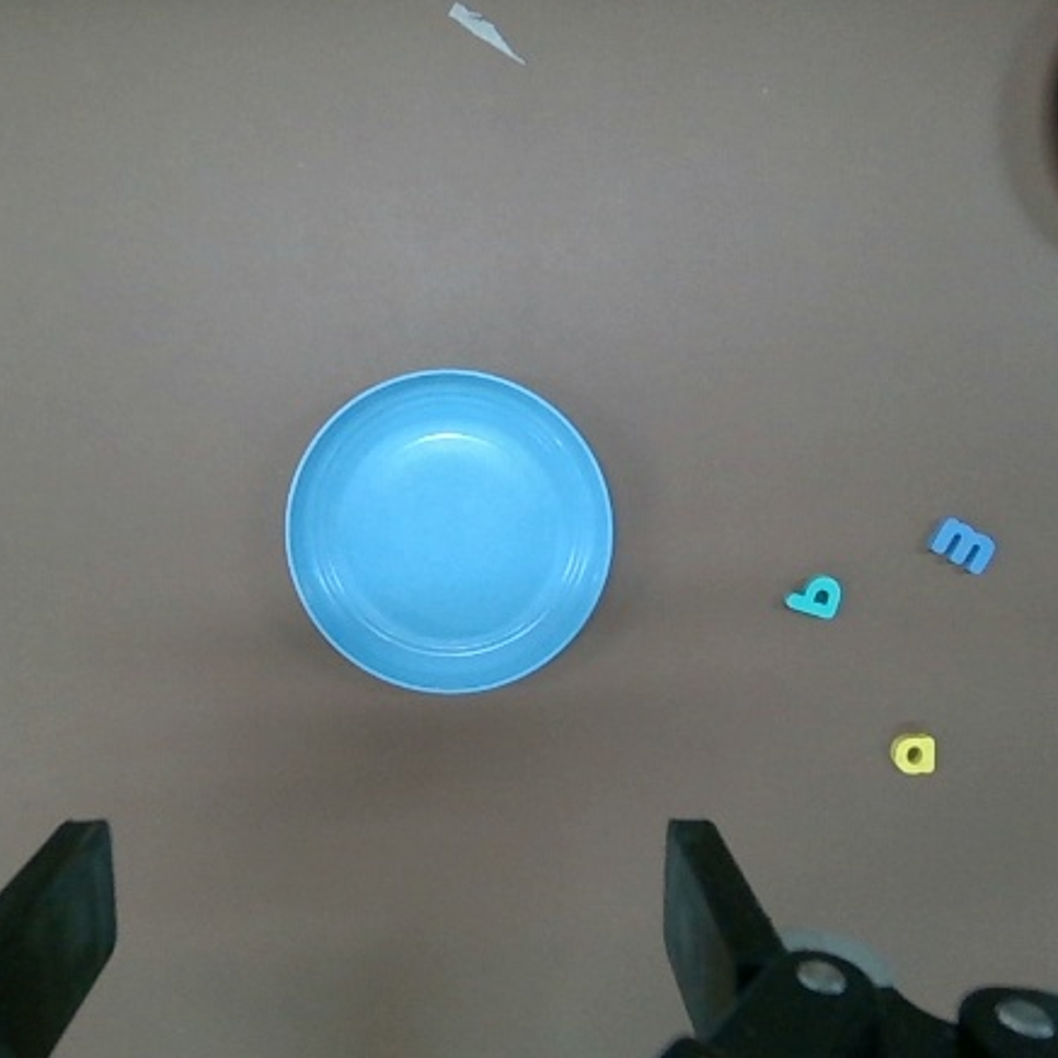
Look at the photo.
Input: Exceeds 400 millimeters in width: the blue plate near (451, 524)? (yes/no)
Output: No
Input: Tell me the distance from the camera to the blue plate near (451, 524). I need it in millimetres. A rough figure will do. Leave out the unit.
Output: 586
